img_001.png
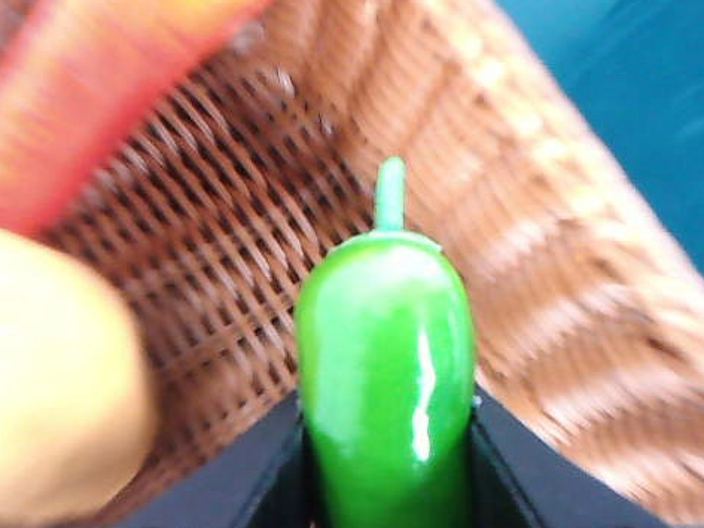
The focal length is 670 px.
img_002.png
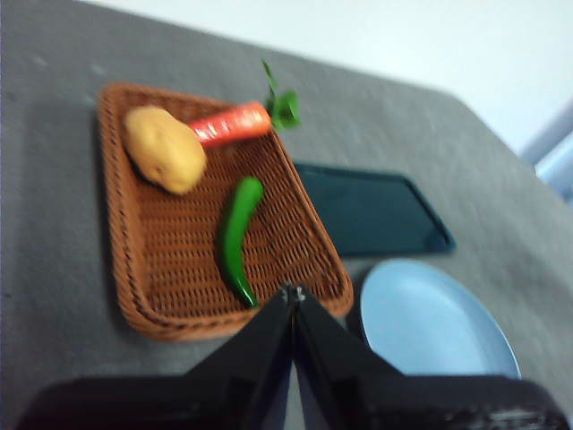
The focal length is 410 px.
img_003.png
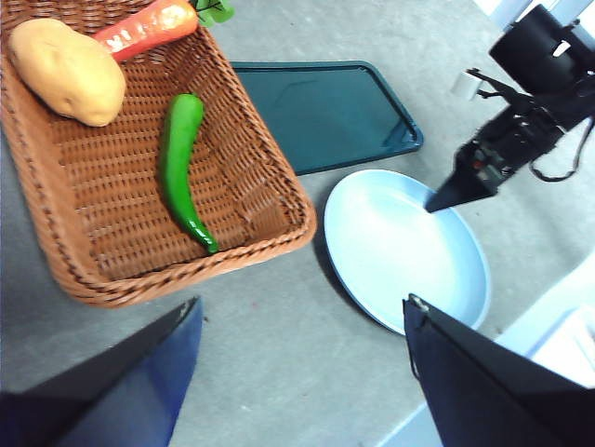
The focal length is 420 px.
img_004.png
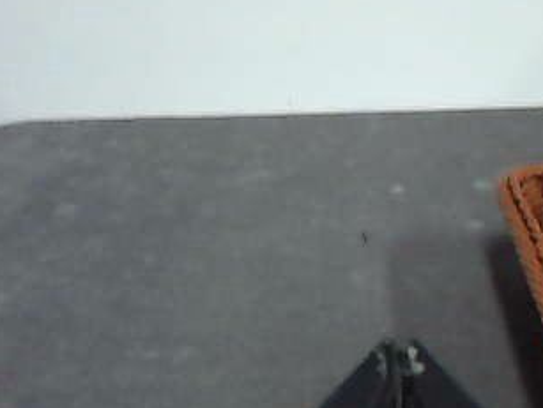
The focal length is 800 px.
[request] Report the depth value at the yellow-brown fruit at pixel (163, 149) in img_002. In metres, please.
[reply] It's 0.377 meters away.
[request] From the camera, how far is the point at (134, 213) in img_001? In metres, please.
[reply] About 0.205 meters from the camera.
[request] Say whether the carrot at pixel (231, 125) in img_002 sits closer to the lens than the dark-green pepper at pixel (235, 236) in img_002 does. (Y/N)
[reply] N.
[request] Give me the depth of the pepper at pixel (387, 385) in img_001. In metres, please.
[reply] Maybe 0.088 meters.
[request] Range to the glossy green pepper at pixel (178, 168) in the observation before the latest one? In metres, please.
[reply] The camera is 0.357 meters from the glossy green pepper at pixel (178, 168) in the observation before the latest one.
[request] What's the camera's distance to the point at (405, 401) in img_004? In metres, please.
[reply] The camera is 0.108 meters from the point at (405, 401) in img_004.
